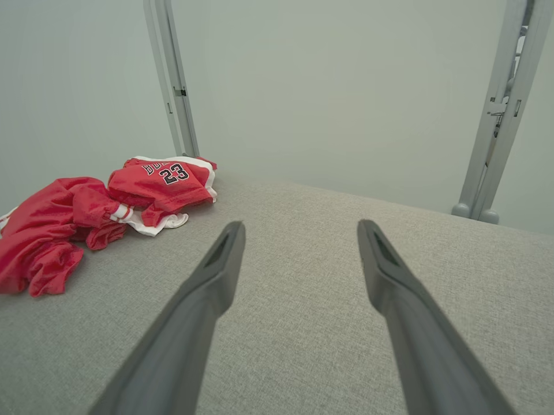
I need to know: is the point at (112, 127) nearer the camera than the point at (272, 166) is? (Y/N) Y
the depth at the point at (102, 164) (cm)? Approx. 84.5 cm
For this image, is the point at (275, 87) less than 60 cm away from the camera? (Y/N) N
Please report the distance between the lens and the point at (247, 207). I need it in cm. Approx. 46.0 cm
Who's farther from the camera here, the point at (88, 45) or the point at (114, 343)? The point at (88, 45)
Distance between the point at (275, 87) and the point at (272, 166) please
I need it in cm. Approx. 26.1 cm
